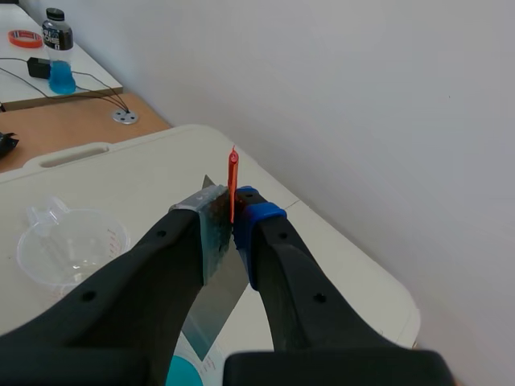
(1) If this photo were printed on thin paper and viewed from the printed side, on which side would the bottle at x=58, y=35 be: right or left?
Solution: Left
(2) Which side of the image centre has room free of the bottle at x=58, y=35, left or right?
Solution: Right
